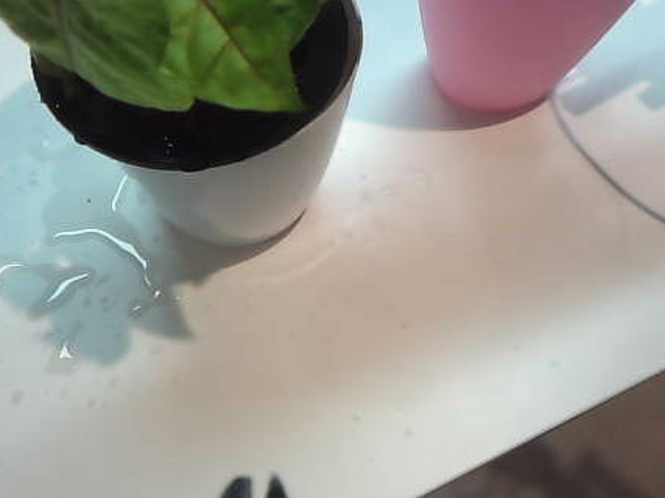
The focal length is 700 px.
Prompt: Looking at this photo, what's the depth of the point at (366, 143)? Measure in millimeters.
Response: 432

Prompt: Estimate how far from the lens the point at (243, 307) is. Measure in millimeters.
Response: 382

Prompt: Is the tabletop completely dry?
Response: No, there is spilled water on it at the left.

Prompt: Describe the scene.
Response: A green-leaved plant in dark soil sits in a white pot on a white tabletop, with a pink container and a thin cord or wire at the upper right. Water has spilled on the left side of the table, where the plant's shadow falls. Dark gripper tips show at the bottom edge, and a brownish area is visible beyond the table at the lower right.

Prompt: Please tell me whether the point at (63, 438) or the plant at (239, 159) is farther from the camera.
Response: point at (63, 438)

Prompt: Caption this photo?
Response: A leafy potted plant stands on a white surface beside spilled water and a pink container.

